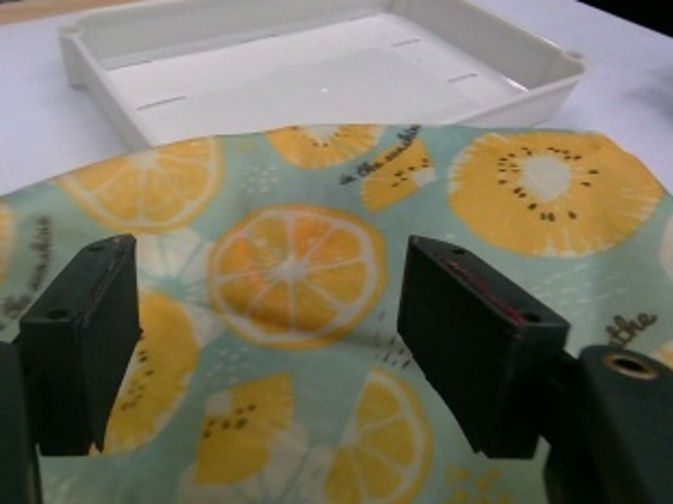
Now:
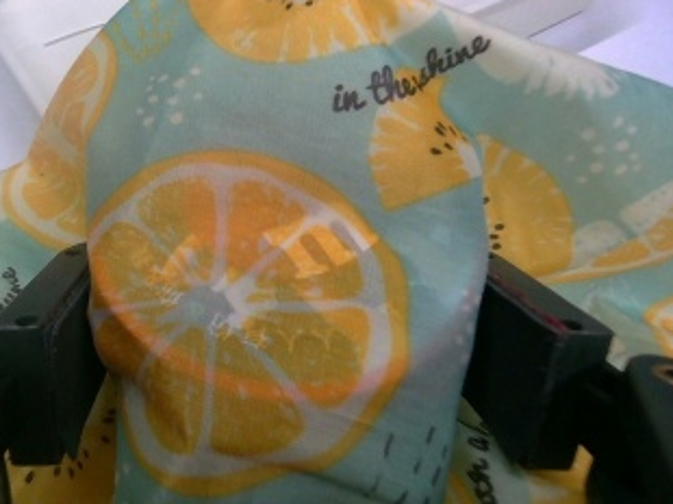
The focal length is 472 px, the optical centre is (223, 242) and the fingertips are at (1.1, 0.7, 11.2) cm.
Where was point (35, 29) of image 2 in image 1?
[129, 95]
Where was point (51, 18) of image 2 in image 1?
[139, 87]
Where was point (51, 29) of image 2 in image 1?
[140, 96]
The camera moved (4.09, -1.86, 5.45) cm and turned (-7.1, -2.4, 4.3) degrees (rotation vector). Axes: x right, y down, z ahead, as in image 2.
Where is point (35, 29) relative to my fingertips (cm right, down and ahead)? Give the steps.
In image 1: (129, 95)
Lens distortion: small
Without the rotation = (129, 95) rotated by (7.1, 2.4, -4.3) degrees = (132, 37)
Shift in x = 132 − 35 = 97 px
Pixels from centre = 132 − 223 = -91 px
Depth = (focal length × move right − pixels from centre × move ahead) / shift = (472 × 4.09 − (-91) × 5.45) / 97 = (1930.48 − (-495.95)) / 97 = 2426.43 / 97 = 25.0 cm
Right of the camera ≈ -10.1 cm
Down from the camera ≈ -11.5 cm
Offset = (right, down, depth) − fingertips = (-10.1, -11.5, 25.0) − (1.1, 0.7, 11.2) = (-11.2, -12.2, 13.8) cm
Is that point where the fingertips would close? no
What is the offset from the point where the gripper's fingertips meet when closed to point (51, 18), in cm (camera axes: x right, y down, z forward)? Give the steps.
In image 1: (139, 87)
Lens distortion: small
Without the rotation = (139, 87) rotated by (7.1, 2.4, -4.3) degrees = (142, 27)
Shift in x = 142 − 51 = 91 px
Pixels from centre = 142 − 223 = -81 px
Depth = (focal length × move right − pixels from centre × move ahead) / shift = (472 × 4.09 − (-81) × 5.45) / 91 = (1930.48 − (-441.45)) / 91 = 2371.93 / 91 = 26.1 cm
Right of the camera ≈ -9.6 cm
Down from the camera ≈ -12.5 cm
Offset = (right, down, depth) − fingertips = (-9.6, -12.5, 26.1) − (1.1, 0.7, 11.2) = (-10.7, -13.2, 14.9) cm
Is that point where the fingertips would close? no
